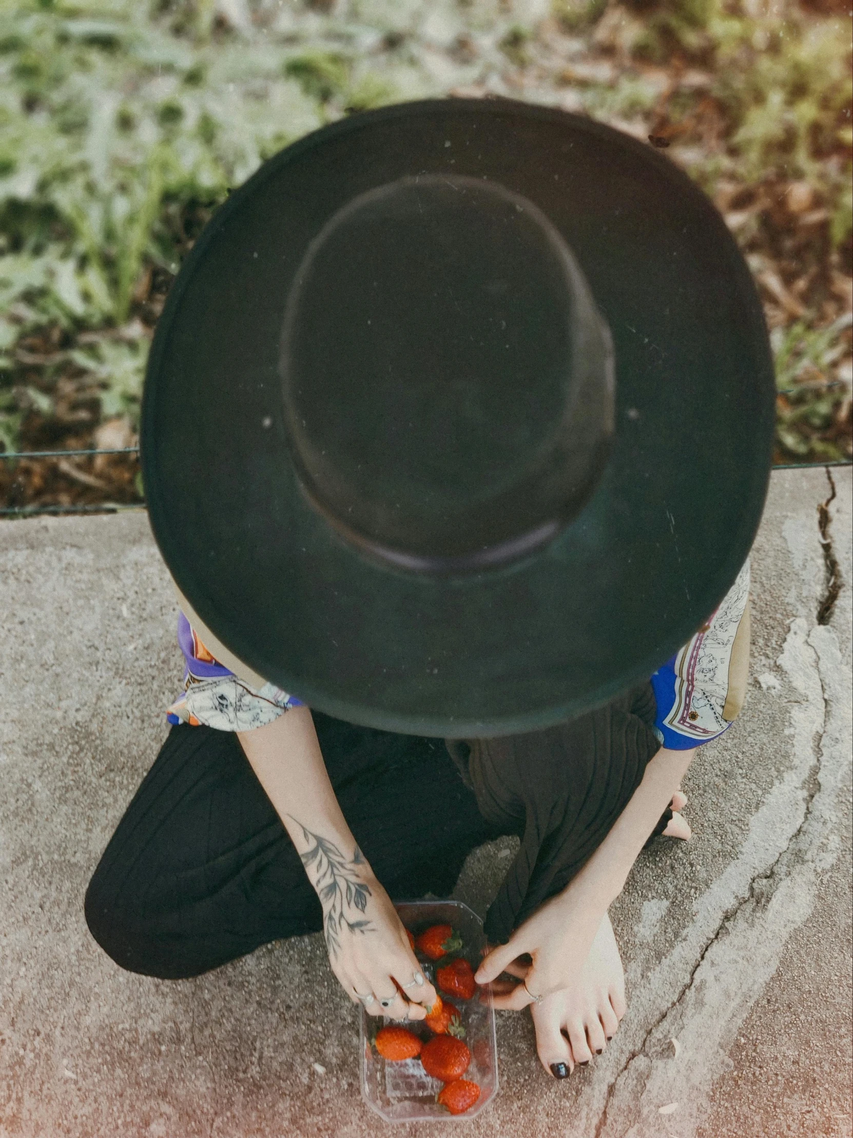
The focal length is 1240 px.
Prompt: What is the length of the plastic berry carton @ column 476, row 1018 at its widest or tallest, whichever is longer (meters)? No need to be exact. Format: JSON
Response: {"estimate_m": 0.19}

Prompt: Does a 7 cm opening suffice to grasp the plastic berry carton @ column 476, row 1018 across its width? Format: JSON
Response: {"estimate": false}

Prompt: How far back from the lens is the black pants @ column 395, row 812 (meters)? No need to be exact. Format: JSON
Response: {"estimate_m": 1.03}

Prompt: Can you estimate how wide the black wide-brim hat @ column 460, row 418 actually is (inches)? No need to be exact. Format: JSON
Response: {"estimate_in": 14}

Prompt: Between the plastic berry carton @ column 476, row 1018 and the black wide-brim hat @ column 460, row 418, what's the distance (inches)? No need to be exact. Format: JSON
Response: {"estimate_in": 25}

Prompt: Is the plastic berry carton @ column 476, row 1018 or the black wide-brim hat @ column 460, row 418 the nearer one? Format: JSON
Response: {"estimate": "black wide-brim hat"}

